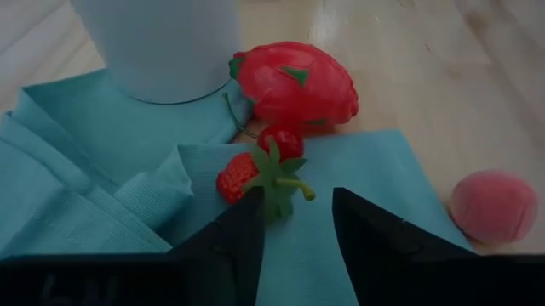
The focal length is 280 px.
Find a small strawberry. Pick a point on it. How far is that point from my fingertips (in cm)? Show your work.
Where the fingertips would meet: at (300, 204), depth ≈ 11.0 cm
Small strawberry: at (247, 173), depth ≈ 13.0 cm
Ahead = object depth - fingertip depth = 13.0 - 11.0 = 2.0 cm
Right of the fingertips ≈ -2.3 cm
Down from the fingertips ≈ -1.1 cm
Straight-line distance = √(ahead² + right² + down²) = √(2.0² + (-2.3)² + (-1.1)²) = 3.2 cm
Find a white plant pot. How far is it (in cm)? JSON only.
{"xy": [157, 47], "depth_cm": 15.1}
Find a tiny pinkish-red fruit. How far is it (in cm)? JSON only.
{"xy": [493, 206], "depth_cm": 11.9}
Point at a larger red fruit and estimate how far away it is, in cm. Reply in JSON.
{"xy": [293, 83], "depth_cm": 14.0}
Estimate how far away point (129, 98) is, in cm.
18.5
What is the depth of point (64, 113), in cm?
16.7
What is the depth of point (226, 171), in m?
0.135
